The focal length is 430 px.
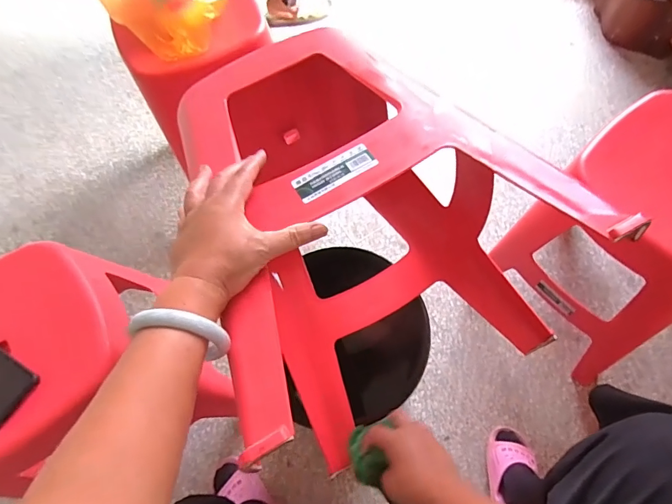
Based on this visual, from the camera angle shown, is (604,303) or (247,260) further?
(604,303)

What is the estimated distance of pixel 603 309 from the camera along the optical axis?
1.016 metres

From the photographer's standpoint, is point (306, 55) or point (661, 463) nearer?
point (661, 463)

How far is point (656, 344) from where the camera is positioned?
93.7 cm

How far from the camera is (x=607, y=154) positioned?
2.104 ft

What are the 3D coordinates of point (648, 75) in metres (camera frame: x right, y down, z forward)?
(1.007, -0.569, 1.320)

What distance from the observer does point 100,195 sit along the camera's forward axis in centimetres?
127.3

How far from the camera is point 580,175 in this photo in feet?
2.147

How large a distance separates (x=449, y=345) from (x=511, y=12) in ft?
4.075

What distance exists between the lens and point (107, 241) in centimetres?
122.6

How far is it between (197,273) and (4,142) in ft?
4.395

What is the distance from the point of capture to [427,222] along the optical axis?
71.0 centimetres

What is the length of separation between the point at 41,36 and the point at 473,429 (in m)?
1.834

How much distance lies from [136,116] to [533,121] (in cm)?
123.9

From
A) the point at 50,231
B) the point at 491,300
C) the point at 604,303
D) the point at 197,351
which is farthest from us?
the point at 50,231

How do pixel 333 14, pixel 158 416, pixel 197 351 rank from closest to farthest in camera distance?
1. pixel 158 416
2. pixel 197 351
3. pixel 333 14

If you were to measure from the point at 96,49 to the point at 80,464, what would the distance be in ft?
5.428

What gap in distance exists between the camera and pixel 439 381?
38.42 inches

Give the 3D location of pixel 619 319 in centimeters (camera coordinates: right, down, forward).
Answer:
(50.1, 11.9, 72.5)

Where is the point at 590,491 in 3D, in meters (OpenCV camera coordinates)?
(0.271, 0.254, 0.439)

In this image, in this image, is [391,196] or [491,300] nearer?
[491,300]

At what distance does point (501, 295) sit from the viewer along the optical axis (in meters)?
0.652

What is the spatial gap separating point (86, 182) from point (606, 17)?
1701mm
